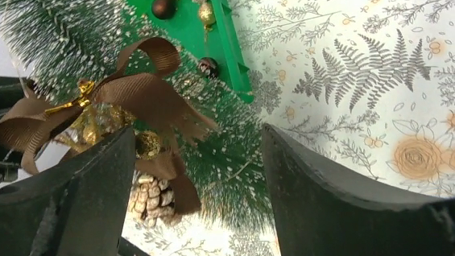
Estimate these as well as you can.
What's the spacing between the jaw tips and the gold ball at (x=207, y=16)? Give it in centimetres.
The distance separating the gold ball at (x=207, y=16) from the fingertips is 43.0 cm.

